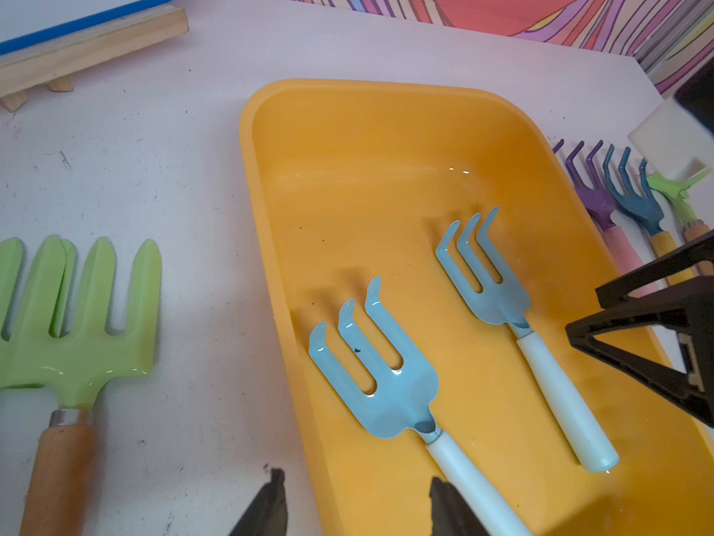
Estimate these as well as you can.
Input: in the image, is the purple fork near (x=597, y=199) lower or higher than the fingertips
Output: higher
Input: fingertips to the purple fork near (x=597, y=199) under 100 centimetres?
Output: yes
